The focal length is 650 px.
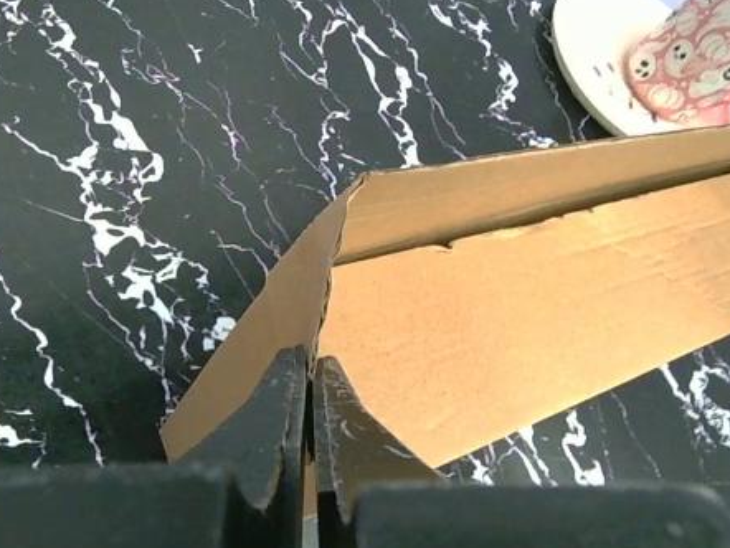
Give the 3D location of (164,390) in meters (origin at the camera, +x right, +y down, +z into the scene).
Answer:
(-0.105, 0.061, 0.331)

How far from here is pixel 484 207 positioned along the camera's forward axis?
0.19 metres

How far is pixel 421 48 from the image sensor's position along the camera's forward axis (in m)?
0.52

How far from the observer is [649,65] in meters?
0.58

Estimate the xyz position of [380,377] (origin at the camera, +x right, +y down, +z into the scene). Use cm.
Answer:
(0.4, 2.7, 17.0)

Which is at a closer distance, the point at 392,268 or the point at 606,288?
the point at 392,268

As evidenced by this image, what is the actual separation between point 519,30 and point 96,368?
0.46 metres

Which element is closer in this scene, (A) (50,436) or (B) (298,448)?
(B) (298,448)

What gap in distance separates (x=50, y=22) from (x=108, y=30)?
1.36 inches

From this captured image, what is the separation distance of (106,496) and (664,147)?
8.48 inches

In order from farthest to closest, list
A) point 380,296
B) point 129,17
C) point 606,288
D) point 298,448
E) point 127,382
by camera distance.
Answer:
point 129,17 → point 127,382 → point 606,288 → point 380,296 → point 298,448

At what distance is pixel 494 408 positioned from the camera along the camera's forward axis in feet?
0.60

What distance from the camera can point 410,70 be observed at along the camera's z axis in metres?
0.51

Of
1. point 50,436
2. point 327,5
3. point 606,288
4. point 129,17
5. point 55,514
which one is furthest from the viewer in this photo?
point 327,5

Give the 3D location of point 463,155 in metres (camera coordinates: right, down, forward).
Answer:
(0.073, -0.088, 0.491)

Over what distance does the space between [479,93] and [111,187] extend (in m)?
0.30

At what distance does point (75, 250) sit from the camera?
1.115 feet

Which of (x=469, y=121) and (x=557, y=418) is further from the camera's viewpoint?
(x=469, y=121)

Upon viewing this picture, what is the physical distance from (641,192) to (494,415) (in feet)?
0.39

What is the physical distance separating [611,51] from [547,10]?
71 mm

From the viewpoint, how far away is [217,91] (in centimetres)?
42.1

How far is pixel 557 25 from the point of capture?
588mm

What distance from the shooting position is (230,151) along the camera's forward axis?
40.6 cm
